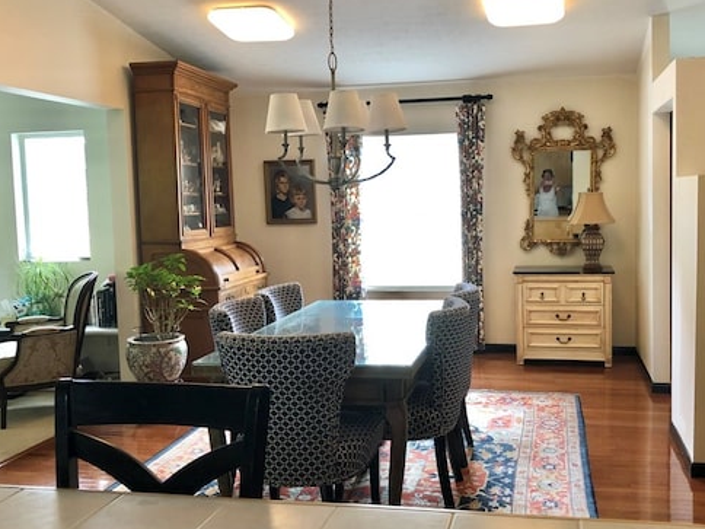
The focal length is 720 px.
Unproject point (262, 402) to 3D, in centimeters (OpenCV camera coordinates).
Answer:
(-16, 25, 132)

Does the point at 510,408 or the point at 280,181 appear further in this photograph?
the point at 280,181

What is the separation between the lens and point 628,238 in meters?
5.97

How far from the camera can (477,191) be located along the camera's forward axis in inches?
242

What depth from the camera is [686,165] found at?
12.6ft

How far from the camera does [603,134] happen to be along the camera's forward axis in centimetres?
592

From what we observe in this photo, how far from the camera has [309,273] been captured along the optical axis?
265 inches

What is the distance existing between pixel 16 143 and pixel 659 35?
5.09 m

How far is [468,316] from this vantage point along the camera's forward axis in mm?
3215

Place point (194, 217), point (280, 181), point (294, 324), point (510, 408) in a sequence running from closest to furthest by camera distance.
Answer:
1. point (294, 324)
2. point (510, 408)
3. point (194, 217)
4. point (280, 181)

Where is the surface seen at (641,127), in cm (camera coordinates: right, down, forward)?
(229, -109, 557)

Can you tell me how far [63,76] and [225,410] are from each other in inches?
152

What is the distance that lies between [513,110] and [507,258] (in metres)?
1.29

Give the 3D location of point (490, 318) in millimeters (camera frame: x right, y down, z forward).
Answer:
(1238, 484, 6396)

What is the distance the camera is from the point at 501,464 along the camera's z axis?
377 cm

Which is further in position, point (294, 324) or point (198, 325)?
point (198, 325)

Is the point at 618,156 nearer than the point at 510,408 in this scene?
No

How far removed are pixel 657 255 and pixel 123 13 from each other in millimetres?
4028

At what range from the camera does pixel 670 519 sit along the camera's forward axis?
3.01 metres

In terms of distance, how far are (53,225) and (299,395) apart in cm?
445

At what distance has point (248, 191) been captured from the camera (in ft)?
22.3

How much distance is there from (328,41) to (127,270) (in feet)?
7.29

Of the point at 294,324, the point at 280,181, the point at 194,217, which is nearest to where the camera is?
the point at 294,324
